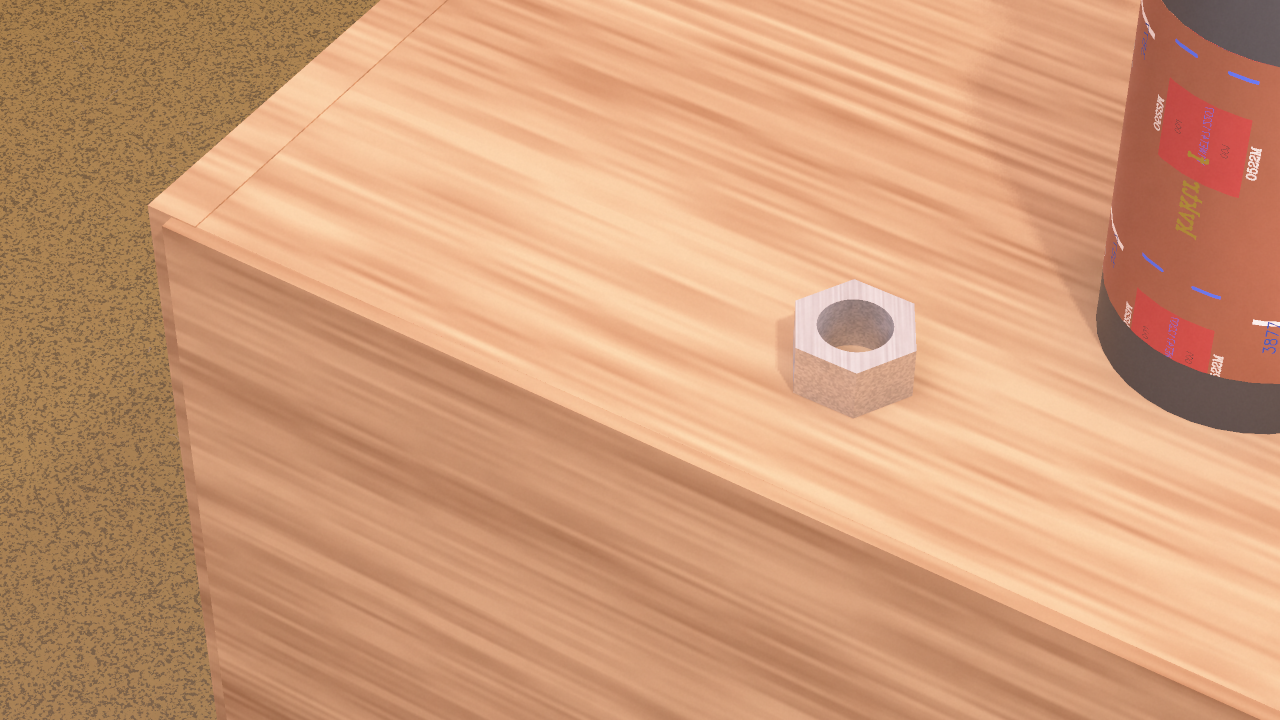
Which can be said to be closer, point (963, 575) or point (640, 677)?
point (963, 575)

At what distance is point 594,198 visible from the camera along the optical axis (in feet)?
2.38

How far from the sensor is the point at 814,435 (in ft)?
2.20

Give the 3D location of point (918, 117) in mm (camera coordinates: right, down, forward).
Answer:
(66, -57, 748)

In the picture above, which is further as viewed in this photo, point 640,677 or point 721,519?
point 640,677

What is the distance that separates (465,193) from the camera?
2.386ft

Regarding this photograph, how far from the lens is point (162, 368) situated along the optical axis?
56.49 inches

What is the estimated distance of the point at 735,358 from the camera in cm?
68.8

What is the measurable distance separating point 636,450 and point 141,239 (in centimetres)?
86.3

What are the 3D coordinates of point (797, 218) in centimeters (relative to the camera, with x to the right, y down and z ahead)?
(3.6, -3.2, 72.1)

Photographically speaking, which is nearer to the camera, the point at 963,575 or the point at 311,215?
the point at 963,575

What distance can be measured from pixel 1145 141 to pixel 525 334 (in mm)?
143

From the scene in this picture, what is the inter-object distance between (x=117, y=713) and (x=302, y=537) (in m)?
0.55

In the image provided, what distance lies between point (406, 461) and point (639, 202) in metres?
0.08

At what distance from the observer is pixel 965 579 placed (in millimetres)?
641

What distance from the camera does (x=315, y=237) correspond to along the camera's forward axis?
0.72 meters

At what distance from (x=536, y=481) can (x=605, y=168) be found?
0.08 meters

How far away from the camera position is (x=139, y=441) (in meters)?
1.40

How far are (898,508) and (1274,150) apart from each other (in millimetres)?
107

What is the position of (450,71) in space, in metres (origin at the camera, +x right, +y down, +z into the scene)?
(-0.046, -0.069, 0.760)

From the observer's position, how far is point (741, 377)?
2.243 ft
